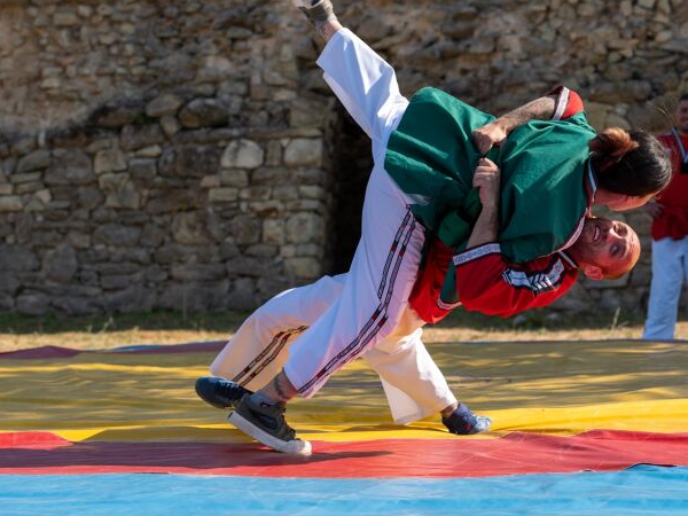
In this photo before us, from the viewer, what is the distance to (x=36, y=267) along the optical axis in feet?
70.2

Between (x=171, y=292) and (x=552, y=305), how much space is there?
3.21 m

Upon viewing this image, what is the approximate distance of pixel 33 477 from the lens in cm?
635

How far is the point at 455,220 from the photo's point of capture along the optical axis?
691 centimetres

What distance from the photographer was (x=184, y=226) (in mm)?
21228

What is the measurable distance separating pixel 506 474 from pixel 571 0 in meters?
14.7

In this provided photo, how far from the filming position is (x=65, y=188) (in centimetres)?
2149

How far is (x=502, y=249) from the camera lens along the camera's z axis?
6.66m

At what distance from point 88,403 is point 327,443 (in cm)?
219

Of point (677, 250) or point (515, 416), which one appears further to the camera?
point (677, 250)

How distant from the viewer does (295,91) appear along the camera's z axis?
69.7ft

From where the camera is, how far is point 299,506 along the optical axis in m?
5.65

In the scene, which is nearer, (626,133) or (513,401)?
(626,133)

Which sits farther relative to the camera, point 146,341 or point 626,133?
point 146,341

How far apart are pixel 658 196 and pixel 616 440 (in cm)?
809

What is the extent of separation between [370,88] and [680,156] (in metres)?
8.01

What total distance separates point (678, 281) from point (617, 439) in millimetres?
7928

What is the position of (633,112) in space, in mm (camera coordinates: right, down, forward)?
(2356, -1181, 20547)

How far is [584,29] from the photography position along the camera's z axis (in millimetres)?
20863

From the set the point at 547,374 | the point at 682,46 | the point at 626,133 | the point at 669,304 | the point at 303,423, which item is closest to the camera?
the point at 626,133

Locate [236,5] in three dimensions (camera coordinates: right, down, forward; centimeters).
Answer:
(-91, -214, 2145)

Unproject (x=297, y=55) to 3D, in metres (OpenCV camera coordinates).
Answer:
(-0.39, -1.70, 21.32)

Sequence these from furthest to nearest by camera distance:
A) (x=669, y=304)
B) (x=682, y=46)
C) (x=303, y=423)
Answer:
(x=682, y=46), (x=669, y=304), (x=303, y=423)
